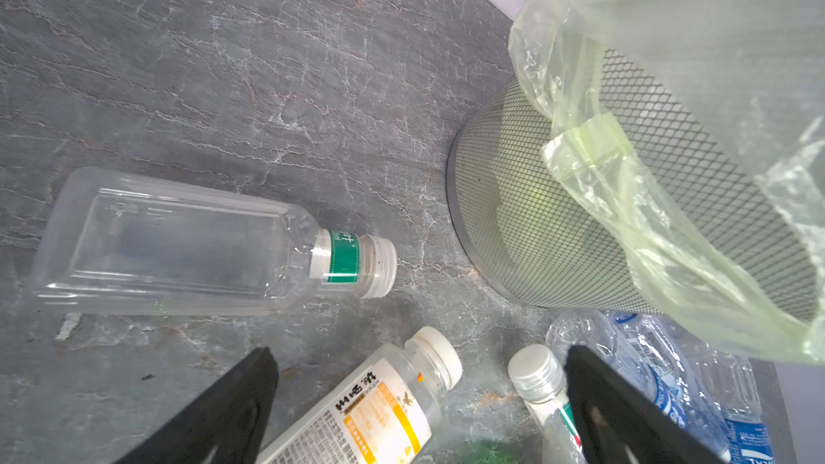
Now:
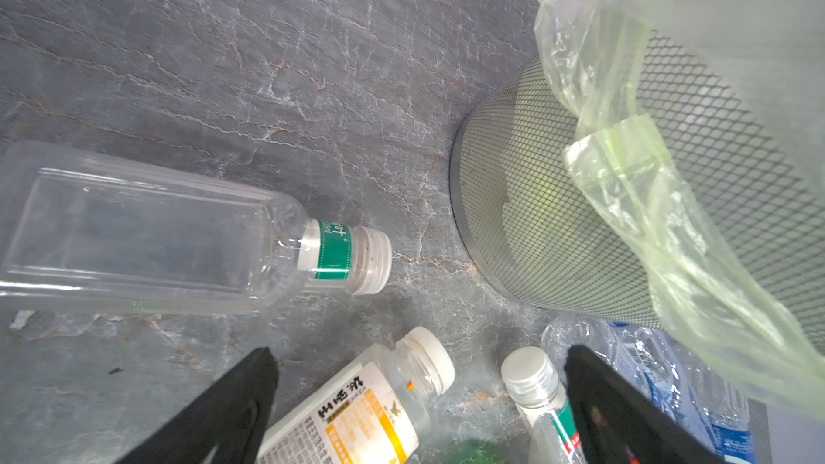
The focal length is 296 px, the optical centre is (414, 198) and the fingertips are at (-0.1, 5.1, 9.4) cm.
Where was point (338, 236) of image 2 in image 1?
[347, 243]
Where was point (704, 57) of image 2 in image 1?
[648, 68]
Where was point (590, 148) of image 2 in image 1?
[563, 145]
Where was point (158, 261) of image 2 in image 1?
[188, 268]
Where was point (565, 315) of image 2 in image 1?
[566, 313]
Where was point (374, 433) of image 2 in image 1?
[389, 421]
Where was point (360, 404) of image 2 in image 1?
[374, 396]
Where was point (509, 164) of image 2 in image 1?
[499, 169]
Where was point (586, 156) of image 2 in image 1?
[561, 152]
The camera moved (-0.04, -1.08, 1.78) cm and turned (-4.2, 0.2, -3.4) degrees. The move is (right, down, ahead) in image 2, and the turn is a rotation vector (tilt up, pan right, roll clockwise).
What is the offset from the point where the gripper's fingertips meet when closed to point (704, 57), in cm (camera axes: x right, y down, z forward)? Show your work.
Match in image 1: (648, 68)
Lens distortion: small
With the camera's turn undone = (648, 68) rotated by (4.2, -0.2, 3.4) degrees = (662, 56)
Disparity in x = 662 − 704 = -42 px
Pixels from centre = 662 − 414 = 248 px
Depth = (focal length × move right − pixels from centre × move ahead) ÷ disparity = (296 × (-0.04) − 248 × 1.78) ÷ (-42) = (-11.84 − 441.44) ÷ (-42) = -453.28 ÷ (-42) = 10.8 cm
Right of the camera ≈ 10.6 cm
Down from the camera ≈ -4.8 cm
From the fingertips = (right, down, depth) − fingertips = (10.6, -4.8, 10.8) − (-0.1, 5.1, 9.4) = (10.7, -9.9, 1.4) cm
Between the fingers? no
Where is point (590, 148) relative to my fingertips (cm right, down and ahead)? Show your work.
Match in image 1: (563, 145)
Lens distortion: small
With the camera's turn undone = (563, 145) rotated by (4.2, -0.2, 3.4) degrees = (567, 131)
Disparity in x = 567 − 590 = -23 px
Pixels from centre = 567 − 414 = 153 px
Depth = (focal length × move right − pixels from centre × move ahead) ÷ disparity = (296 × (-0.04) − 153 × 1.78) ÷ (-23) = (-11.84 − 272.34) ÷ (-23) = -284.18 ÷ (-23) = 12.4 cm
Right of the camera ≈ 7.4 cm
Down from the camera ≈ -1.9 cm
From the fingertips = (right, down, depth) − fingertips = (7.4, -1.9, 12.4) − (-0.1, 5.1, 9.4) = (7.5, -7.0, 3.0) cm
Between the fingers? no
